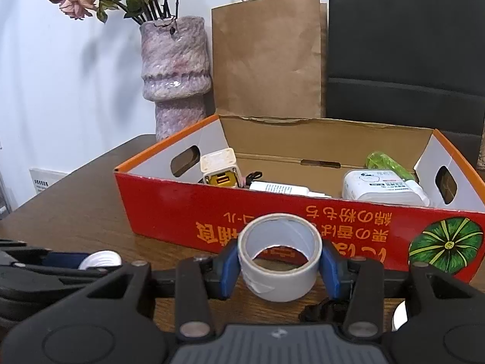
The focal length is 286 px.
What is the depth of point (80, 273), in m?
0.125
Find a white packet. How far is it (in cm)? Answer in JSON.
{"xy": [379, 187], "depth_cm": 26.0}
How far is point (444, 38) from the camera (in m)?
0.332
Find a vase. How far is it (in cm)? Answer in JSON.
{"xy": [175, 77], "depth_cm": 45.2}
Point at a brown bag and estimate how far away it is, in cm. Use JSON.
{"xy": [268, 58], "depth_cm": 45.4}
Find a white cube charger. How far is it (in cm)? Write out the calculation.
Position in the image: (220, 171)
Edge pixels: (202, 175), (237, 166)
Size in the image = sqrt((237 - 202)^2 + (175 - 166)^2) = 36 px
Physical size ≈ 3.8 cm
Distance = focal length * physical size / size in the image = 286 * 3.8 / 36 = 30.2 cm
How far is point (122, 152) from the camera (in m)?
0.511
